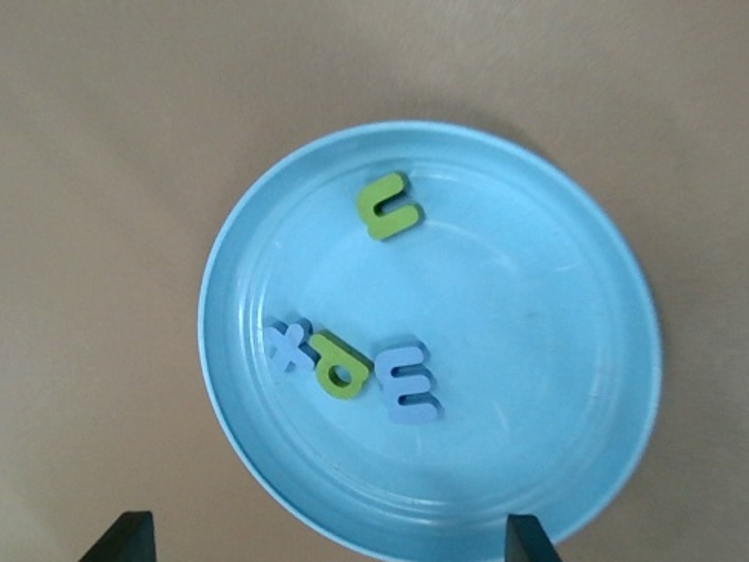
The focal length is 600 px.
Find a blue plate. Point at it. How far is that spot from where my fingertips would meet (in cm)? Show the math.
Where the fingertips would meet: at (329, 547), depth ≈ 16.4 cm
Blue plate: at (568, 407), depth ≈ 25.2 cm
Ahead = object depth - fingertip depth = 25.2 - 16.4 = 8.8 cm
Right of the fingertips ≈ 9.6 cm
Down from the fingertips ≈ -2.6 cm
Total distance = sqrt(ahead^2 + right^2 + down^2) = sqrt(8.8^2 + 9.6^2 + (-2.6)^2) = 13.3 cm
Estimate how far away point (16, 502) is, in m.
0.397
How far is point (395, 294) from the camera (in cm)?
26.8
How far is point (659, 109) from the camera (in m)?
0.220
